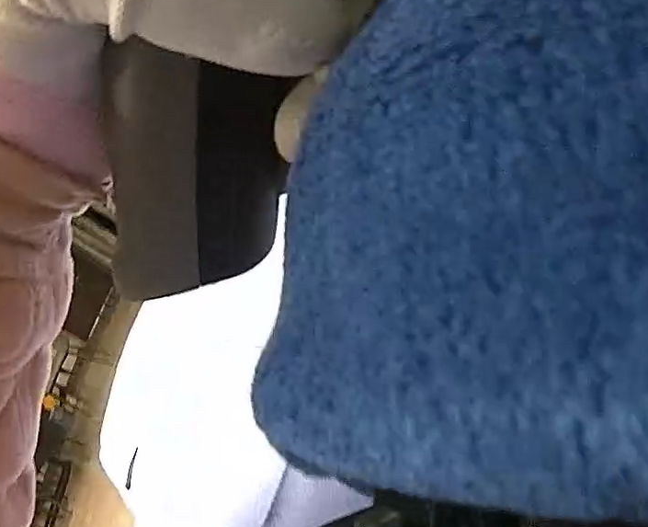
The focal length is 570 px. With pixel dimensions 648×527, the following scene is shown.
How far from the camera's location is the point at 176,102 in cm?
10.0

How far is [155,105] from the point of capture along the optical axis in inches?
3.89

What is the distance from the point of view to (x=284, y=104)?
105 mm

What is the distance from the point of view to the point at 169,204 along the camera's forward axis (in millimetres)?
113

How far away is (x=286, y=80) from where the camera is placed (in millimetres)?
103

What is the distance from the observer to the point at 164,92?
0.098 m

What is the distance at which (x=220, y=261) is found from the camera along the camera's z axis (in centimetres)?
12.5

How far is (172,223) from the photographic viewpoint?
11.6 cm
